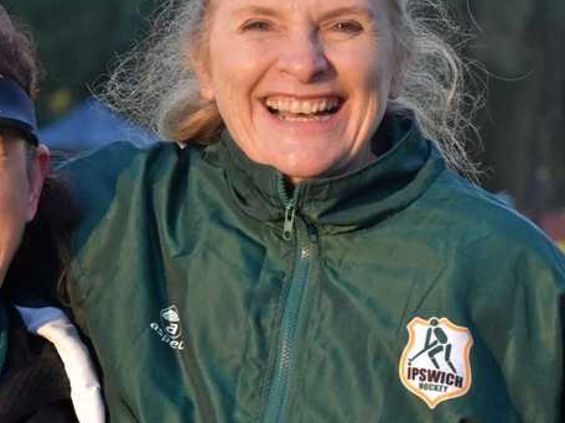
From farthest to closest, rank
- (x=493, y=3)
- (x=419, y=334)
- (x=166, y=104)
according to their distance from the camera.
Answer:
(x=493, y=3) > (x=166, y=104) > (x=419, y=334)

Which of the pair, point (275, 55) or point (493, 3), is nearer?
point (275, 55)

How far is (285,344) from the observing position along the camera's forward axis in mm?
3036

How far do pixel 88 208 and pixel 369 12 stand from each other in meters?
0.66

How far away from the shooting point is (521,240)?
3047 millimetres

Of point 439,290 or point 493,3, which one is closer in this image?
point 439,290

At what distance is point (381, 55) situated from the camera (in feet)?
10.4

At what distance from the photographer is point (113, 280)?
330cm

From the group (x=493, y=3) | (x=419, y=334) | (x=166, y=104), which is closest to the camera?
(x=419, y=334)

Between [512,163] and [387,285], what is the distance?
51.0m

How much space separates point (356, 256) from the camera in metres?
3.08

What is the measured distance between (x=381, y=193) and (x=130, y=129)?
1148mm

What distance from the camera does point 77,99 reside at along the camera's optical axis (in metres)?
50.6

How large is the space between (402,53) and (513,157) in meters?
50.7

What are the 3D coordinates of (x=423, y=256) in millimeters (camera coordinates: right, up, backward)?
(222, -72, -3040)

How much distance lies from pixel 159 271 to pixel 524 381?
2.21ft

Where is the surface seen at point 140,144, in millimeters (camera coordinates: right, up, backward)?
(-277, 132, -3717)

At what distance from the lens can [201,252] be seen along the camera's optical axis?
10.5 feet

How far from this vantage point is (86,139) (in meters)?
30.3

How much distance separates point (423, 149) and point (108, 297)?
23.7 inches

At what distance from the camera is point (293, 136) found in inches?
123

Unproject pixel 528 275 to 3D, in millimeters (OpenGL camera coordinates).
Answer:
(385, -100, -3018)

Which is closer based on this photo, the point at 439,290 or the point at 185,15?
the point at 439,290
